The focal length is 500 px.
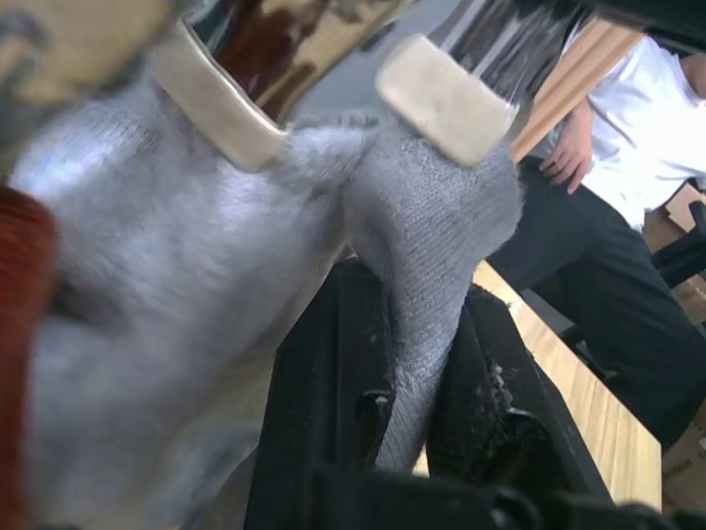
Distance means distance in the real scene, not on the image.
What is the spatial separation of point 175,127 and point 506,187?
5.0 centimetres

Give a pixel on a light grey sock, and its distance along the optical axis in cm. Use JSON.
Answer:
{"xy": [207, 293], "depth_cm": 8.0}

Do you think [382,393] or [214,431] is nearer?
[382,393]

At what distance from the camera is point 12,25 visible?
6.9 centimetres

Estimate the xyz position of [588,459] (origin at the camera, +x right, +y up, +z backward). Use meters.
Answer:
(0.030, -0.025, -0.062)

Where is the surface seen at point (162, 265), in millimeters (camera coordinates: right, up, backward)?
(-30, 0, -78)

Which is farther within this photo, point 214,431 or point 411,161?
point 214,431

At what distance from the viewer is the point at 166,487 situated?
0.328 ft

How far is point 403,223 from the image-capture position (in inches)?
2.77

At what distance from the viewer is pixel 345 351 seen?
0.213ft

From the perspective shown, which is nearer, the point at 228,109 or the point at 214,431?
the point at 228,109

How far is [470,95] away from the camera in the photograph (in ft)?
0.228

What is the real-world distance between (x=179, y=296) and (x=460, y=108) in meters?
0.052

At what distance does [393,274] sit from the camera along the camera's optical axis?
74 mm

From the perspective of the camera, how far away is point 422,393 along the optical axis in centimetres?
7.2

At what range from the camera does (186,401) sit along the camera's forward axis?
89 mm
